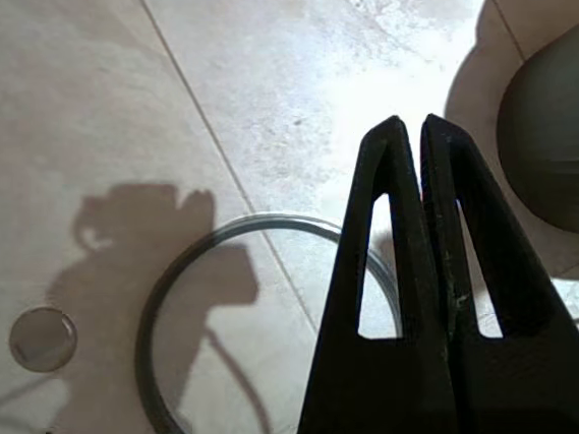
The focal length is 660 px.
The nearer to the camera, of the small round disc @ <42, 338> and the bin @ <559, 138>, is the bin.
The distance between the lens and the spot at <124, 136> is 0.639 m.
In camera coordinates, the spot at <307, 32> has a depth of 0.639 m.
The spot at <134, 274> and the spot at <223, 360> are 0.115 m apart.
